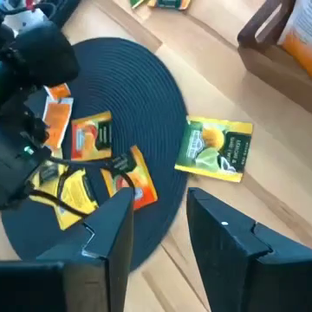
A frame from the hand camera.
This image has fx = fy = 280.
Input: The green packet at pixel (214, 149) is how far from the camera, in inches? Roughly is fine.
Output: about 13 in
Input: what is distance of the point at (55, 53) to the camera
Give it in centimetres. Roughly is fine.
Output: about 28 cm
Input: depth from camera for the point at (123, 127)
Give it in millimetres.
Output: about 387 mm
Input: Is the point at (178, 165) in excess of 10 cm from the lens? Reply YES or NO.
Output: YES
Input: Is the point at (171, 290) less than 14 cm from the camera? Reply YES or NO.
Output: NO
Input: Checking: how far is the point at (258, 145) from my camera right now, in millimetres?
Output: about 303 mm
